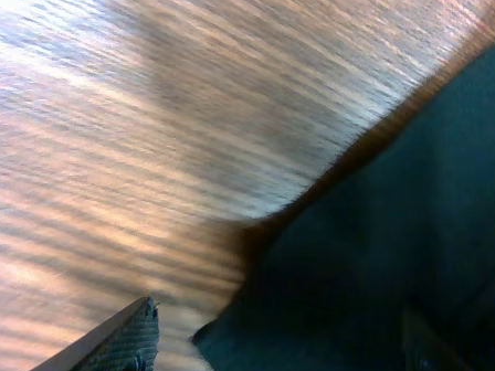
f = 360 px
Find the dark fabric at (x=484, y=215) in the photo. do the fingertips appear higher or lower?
The fingertips are lower in the photo.
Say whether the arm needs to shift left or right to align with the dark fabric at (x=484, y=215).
Right.
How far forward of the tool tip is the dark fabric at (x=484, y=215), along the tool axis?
The dark fabric at (x=484, y=215): 20 mm.
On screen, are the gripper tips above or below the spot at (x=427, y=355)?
The gripper tips appear above the spot at (x=427, y=355) in the picture.
